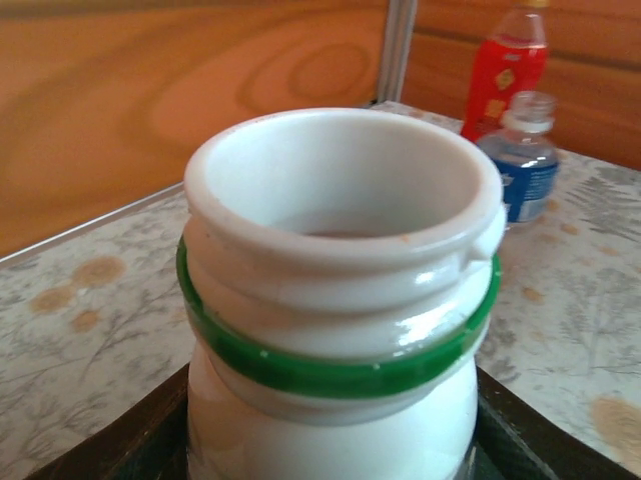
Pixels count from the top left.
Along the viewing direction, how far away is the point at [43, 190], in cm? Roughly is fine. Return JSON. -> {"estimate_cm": 37}
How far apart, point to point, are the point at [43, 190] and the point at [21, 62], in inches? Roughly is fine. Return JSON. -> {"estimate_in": 4}
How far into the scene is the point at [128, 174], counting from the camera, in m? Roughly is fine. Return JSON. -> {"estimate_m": 0.43}
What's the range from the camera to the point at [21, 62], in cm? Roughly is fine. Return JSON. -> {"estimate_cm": 32}
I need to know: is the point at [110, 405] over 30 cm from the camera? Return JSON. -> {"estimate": false}
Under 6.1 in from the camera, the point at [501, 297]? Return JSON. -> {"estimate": false}
